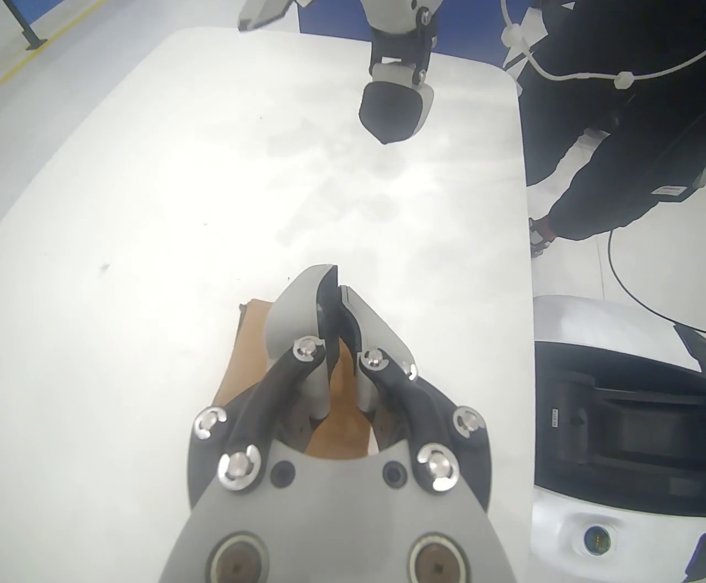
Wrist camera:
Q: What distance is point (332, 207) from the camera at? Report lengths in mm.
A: 283mm
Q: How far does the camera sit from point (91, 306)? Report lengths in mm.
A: 237mm
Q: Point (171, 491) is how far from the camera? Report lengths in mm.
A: 185mm
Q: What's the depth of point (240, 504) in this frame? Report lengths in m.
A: 0.052m
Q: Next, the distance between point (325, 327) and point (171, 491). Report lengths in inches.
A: 7.6in
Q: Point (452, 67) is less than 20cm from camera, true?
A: no
